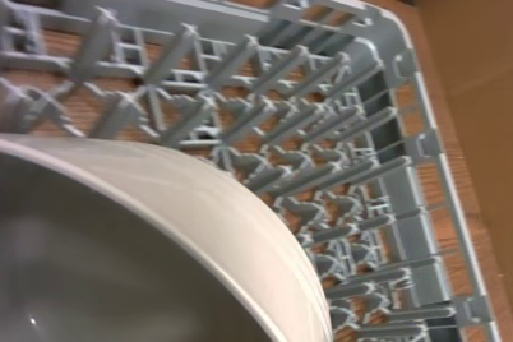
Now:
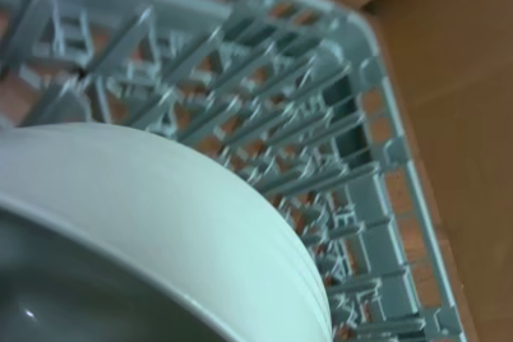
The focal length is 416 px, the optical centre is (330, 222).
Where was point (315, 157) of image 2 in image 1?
[350, 151]
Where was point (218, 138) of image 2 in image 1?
[260, 136]
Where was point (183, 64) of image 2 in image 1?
[225, 69]
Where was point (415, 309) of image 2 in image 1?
[447, 297]
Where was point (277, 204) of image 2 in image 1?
[311, 198]
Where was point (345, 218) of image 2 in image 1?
[379, 209]
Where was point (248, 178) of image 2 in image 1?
[283, 173]
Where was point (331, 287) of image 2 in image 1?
[363, 275]
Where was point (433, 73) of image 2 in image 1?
[472, 61]
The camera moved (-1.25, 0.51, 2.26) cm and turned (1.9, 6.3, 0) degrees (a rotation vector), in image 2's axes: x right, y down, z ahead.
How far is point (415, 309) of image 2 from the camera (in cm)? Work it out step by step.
In image 1: (447, 297)
Lens distortion: small
Corrected for the turn = (447, 297) rotated by (-1.9, -6.3, 0) degrees = (400, 309)
Shift in x = 400 − 415 = -15 px
Pixels from centre = 400 − 330 = 70 px
Depth = (focal length × move right − pixels from centre × move ahead) ÷ shift = (416 × (-1.25) − 70 × 2.26) ÷ (-15) = (-520 − 158.2) ÷ (-15) = -678.2 ÷ (-15) = 45.2 cm
